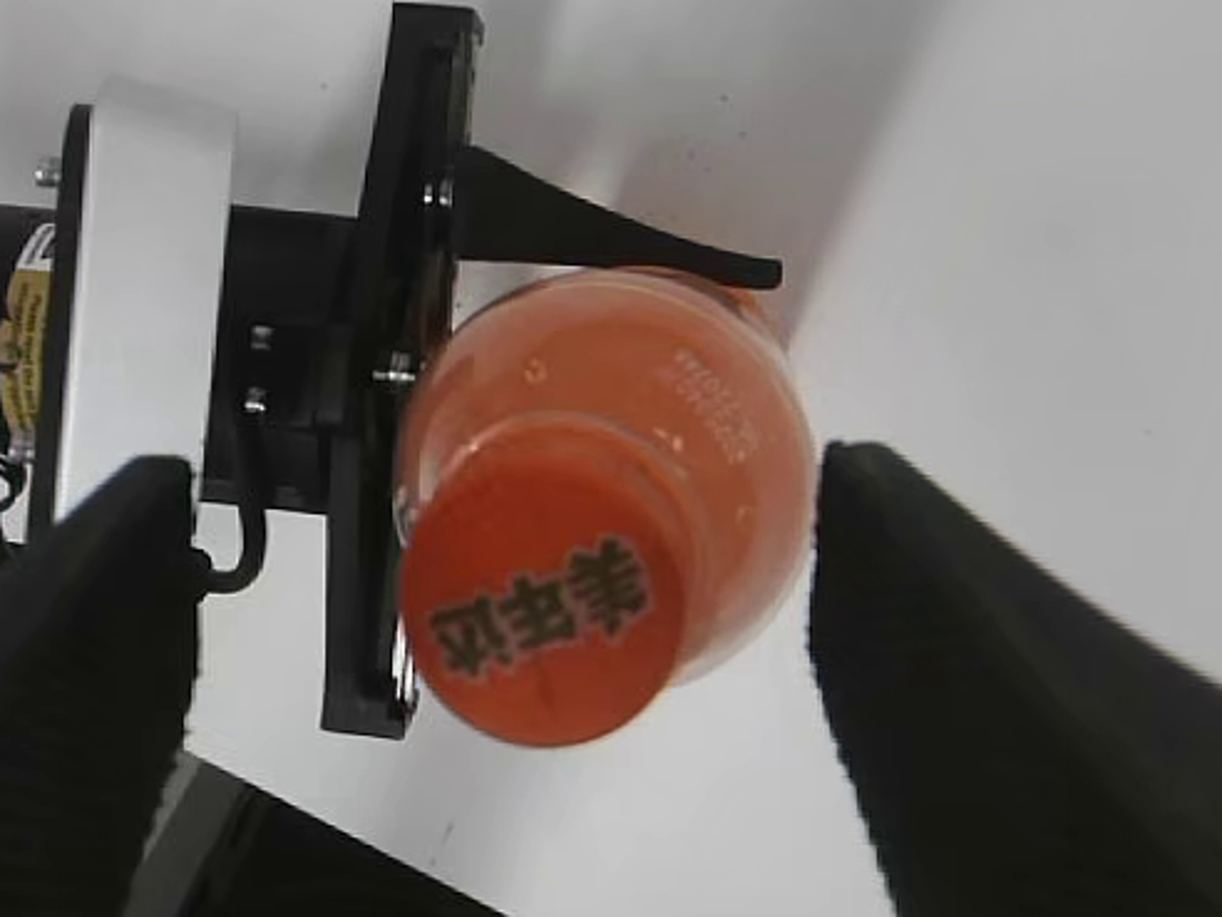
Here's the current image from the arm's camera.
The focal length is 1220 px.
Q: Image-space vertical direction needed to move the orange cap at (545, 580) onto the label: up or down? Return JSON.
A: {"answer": "up"}
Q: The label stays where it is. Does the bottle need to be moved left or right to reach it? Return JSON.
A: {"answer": "left"}
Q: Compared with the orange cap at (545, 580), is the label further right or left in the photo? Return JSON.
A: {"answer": "left"}
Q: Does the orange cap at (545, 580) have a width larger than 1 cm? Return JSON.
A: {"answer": true}
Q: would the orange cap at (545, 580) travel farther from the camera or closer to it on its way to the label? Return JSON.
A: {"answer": "farther"}
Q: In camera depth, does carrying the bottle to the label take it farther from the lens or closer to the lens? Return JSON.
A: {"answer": "farther"}
